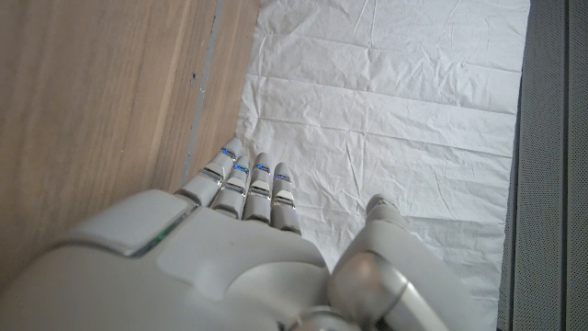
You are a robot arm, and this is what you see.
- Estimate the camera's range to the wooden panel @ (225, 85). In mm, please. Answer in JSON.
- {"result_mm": 379}
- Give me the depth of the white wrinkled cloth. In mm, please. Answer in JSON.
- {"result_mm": 591}
